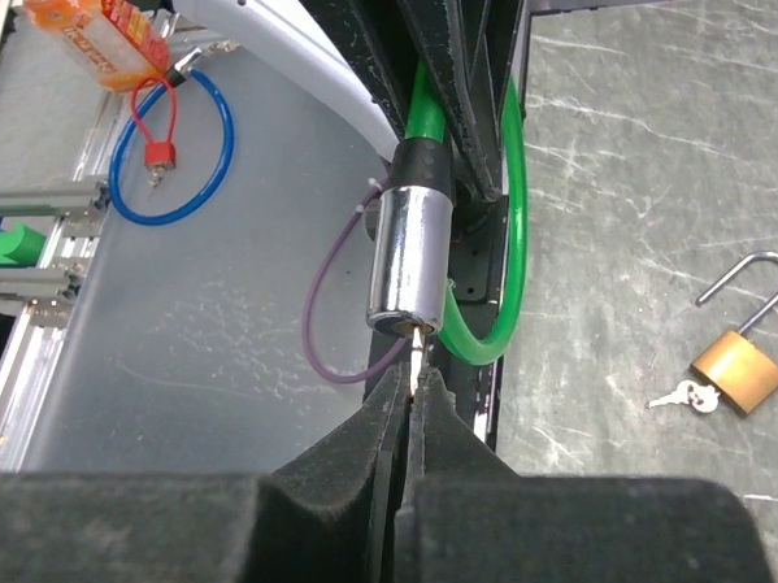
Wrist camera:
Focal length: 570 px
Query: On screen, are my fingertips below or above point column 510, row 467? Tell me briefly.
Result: The fingertips appear above point column 510, row 467 in the photo.
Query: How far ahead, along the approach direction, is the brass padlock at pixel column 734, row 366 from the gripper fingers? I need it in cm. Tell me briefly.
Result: Looks like 17.2 cm.
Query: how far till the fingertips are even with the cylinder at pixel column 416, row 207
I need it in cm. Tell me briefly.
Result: Roughly 4.1 cm.
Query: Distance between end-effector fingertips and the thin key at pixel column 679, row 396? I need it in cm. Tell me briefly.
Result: It measures 37.9 cm.
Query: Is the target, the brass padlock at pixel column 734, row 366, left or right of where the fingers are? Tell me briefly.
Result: Right!
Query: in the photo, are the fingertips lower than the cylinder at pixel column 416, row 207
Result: Yes.
